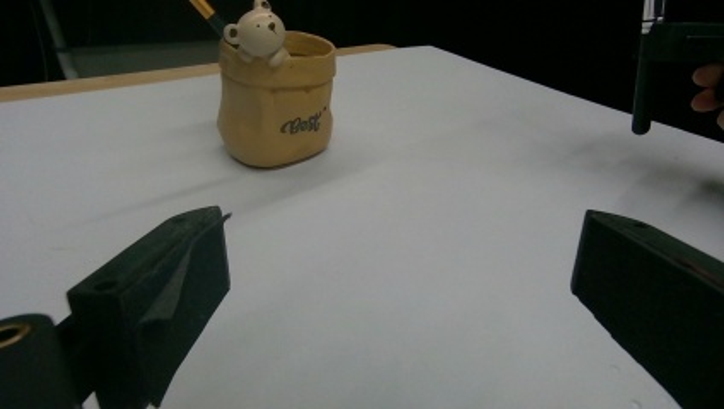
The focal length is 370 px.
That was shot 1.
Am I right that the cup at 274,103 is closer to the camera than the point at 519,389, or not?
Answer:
no
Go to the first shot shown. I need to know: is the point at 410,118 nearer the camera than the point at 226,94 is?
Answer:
no
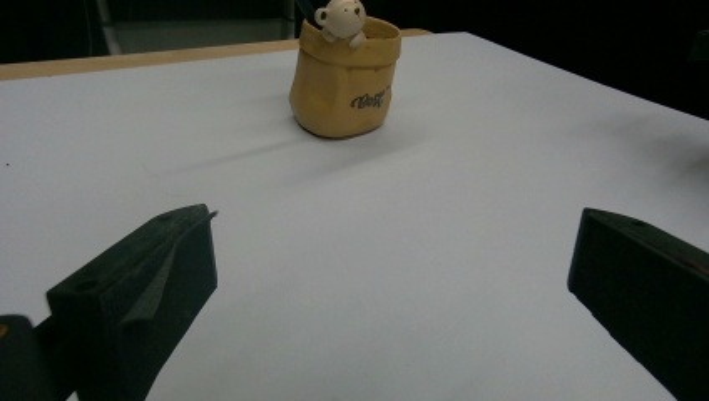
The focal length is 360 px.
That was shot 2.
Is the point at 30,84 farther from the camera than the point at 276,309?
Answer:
yes
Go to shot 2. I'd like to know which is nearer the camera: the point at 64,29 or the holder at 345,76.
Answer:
holder at 345,76
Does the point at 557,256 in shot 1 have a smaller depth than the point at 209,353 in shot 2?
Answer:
no
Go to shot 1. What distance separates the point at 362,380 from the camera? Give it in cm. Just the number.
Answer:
14.9
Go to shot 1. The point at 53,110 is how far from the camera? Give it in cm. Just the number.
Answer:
30.1
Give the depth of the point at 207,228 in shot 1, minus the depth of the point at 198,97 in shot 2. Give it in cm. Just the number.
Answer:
-23.7
